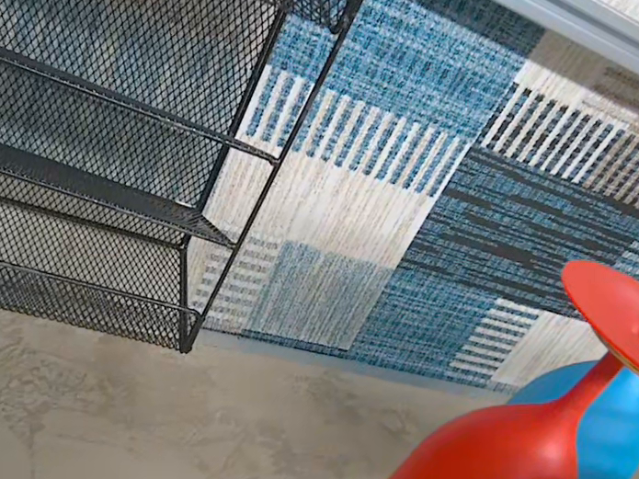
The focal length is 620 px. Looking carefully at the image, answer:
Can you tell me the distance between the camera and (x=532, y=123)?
1.993 feet

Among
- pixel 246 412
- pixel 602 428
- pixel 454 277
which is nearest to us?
pixel 602 428

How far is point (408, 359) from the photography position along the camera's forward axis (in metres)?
0.75

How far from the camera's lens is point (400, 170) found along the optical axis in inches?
23.76

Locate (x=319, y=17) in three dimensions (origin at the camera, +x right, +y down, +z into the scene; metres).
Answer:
(-0.003, -0.108, 0.339)

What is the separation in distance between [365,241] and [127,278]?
24.2cm

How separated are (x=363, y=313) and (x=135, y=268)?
0.884 feet

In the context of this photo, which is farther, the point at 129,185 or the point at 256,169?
the point at 256,169

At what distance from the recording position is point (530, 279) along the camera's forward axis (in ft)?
2.39

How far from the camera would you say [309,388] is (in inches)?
24.38

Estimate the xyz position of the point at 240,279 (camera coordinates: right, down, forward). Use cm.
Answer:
(-8.5, 4.1, 62.4)

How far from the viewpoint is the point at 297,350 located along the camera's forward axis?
0.67m

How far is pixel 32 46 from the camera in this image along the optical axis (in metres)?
0.46

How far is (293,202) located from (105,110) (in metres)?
0.19

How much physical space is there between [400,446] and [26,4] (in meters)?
0.49

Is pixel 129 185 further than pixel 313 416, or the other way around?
pixel 313 416

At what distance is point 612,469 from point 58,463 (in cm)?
36.7

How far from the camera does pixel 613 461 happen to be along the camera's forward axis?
0.37 meters

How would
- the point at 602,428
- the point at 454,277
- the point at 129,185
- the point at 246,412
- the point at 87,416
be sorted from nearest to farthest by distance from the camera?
the point at 602,428
the point at 87,416
the point at 129,185
the point at 246,412
the point at 454,277

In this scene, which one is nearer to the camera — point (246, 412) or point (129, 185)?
point (129, 185)

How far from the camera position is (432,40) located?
0.54 m

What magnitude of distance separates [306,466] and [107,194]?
277 mm

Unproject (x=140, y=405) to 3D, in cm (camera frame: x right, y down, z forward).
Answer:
(-15.4, 13.2, 50.0)
